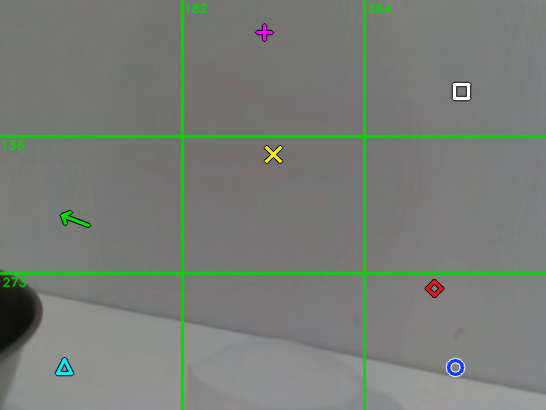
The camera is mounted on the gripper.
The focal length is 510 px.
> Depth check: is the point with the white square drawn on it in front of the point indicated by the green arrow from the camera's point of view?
Yes
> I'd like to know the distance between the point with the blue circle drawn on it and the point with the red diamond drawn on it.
approx 77mm
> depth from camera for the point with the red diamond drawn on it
Somewhere near 444mm.
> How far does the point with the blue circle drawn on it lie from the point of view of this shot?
That's 458mm.
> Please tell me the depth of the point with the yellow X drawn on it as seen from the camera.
Close to 432mm.
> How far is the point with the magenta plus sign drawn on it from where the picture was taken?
410mm from the camera.
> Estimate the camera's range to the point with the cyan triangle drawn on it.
Roughly 388mm.
